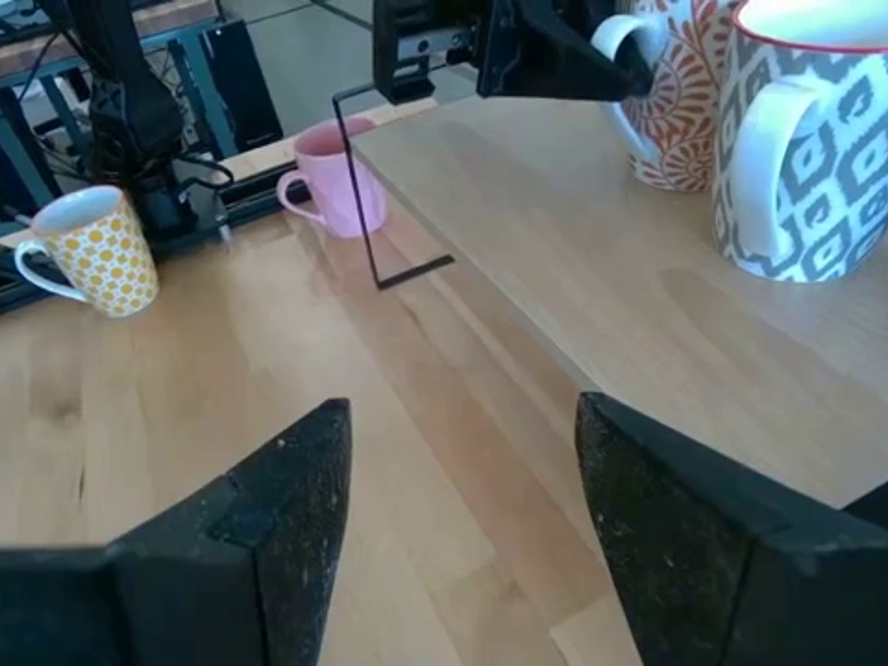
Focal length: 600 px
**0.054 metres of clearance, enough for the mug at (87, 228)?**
Nope

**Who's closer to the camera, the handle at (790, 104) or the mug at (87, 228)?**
The handle

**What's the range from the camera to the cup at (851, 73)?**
About 0.214 metres

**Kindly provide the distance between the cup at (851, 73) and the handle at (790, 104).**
About 0.021 metres

